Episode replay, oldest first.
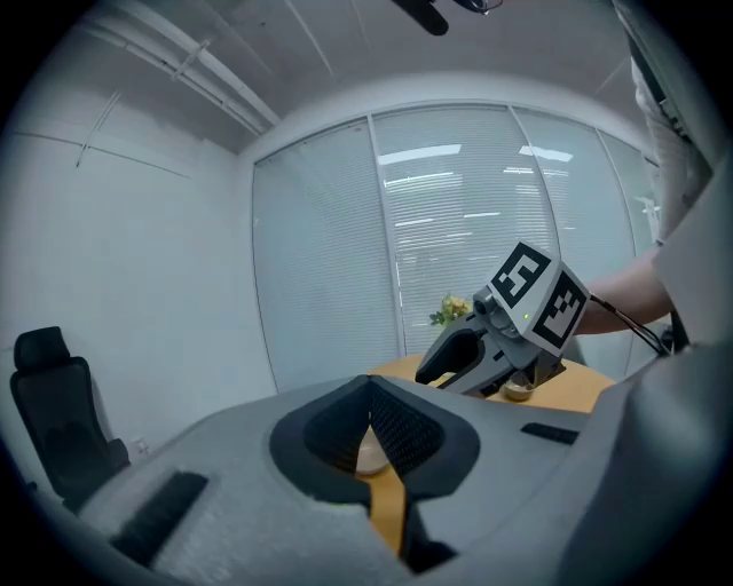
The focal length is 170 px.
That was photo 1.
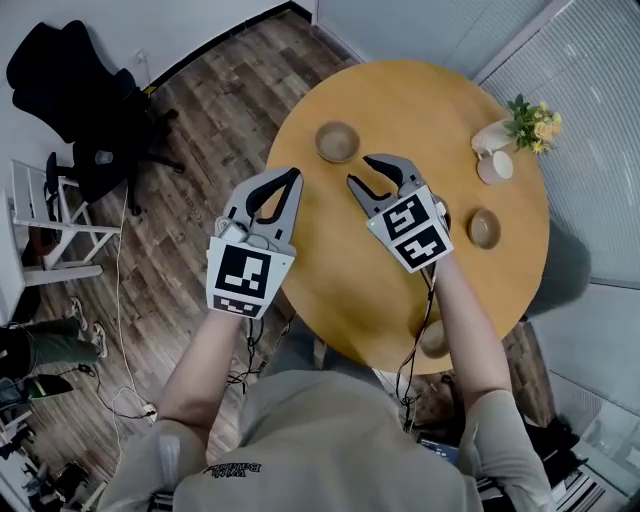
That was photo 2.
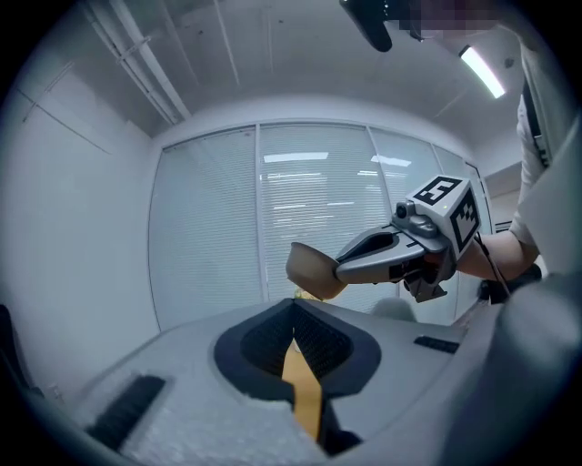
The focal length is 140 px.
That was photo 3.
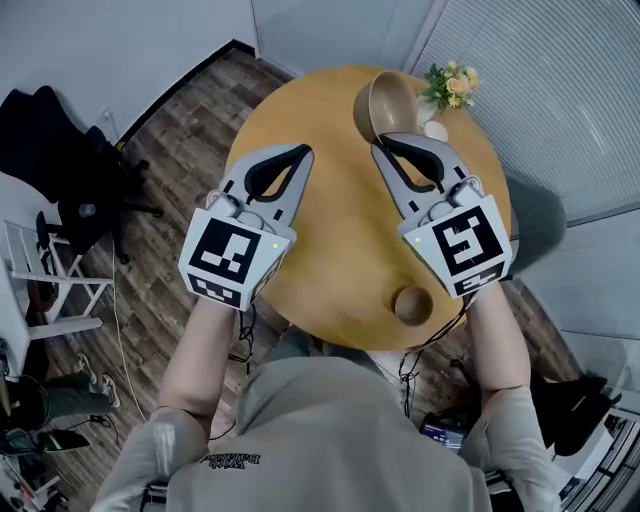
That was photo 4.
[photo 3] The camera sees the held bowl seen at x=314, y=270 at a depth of 17.0 cm.
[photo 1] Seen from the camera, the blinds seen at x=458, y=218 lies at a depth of 87.0 cm.
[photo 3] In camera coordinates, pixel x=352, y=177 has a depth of 101.6 cm.
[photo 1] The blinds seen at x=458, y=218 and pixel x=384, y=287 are 59.6 cm apart.
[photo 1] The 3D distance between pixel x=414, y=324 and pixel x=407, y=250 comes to 43.8 cm.
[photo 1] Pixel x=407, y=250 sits 96.6 cm from the camera.
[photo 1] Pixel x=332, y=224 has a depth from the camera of 105.8 cm.
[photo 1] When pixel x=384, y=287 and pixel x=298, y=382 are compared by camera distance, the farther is pixel x=298, y=382.
